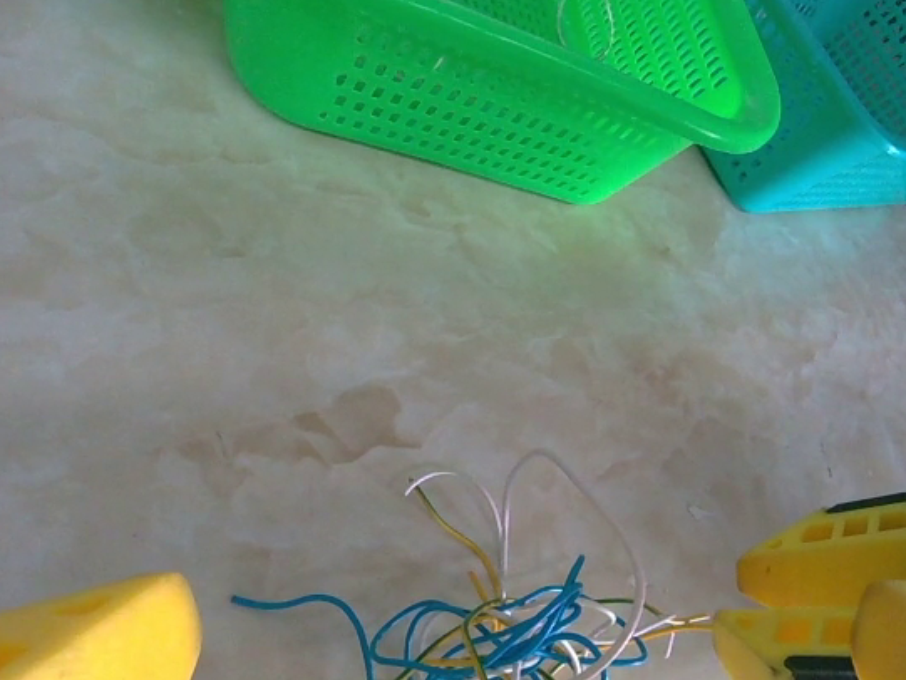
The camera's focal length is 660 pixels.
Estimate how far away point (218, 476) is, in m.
0.201
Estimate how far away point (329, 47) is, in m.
0.227
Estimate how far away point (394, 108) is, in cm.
25.8
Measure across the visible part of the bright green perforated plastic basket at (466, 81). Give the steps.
Real size ≈ 23.8 cm
Opposite edges: (243, 82), (774, 82)
Apparent size = 774 - 243 = 531 px
